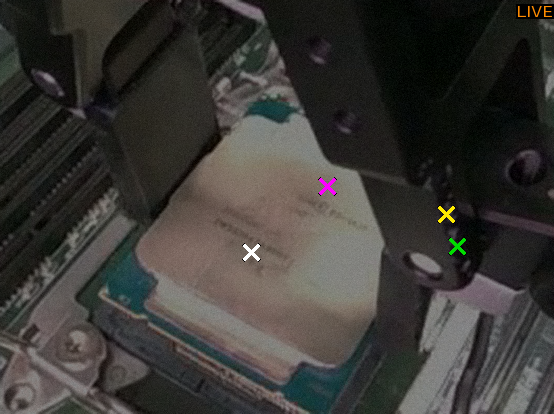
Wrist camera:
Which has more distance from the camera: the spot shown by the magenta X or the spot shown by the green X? the spot shown by the magenta X
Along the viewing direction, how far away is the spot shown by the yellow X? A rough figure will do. 10 centimetres
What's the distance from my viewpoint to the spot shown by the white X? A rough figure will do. 14 centimetres
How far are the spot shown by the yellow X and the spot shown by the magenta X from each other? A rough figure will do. 5 centimetres
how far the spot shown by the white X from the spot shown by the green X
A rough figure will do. 5 centimetres
